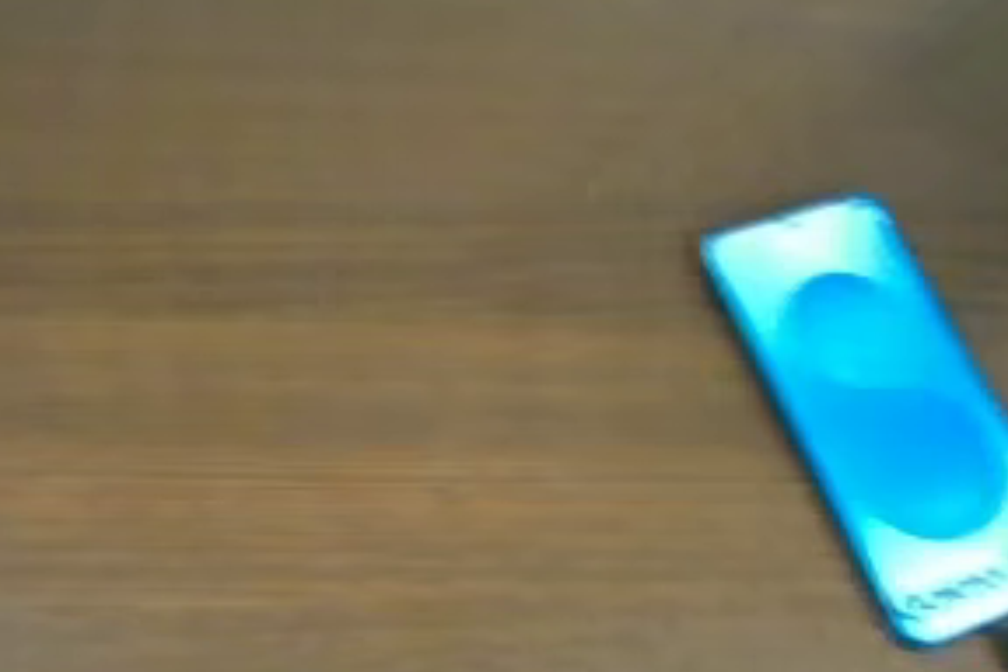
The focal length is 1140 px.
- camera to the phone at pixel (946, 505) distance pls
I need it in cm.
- 37.6 cm
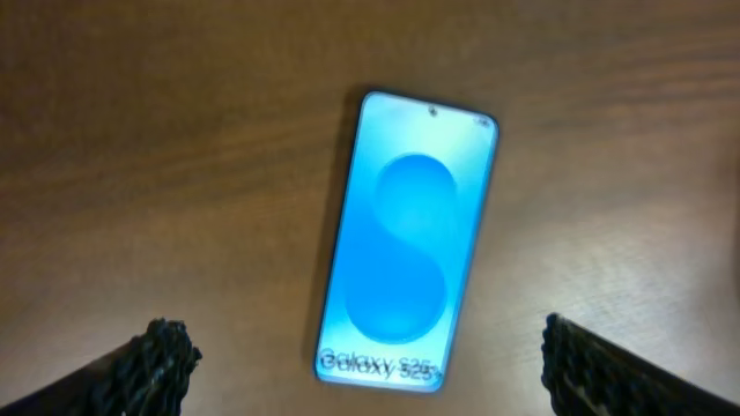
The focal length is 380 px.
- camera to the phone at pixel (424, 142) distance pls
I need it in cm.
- 19.9 cm
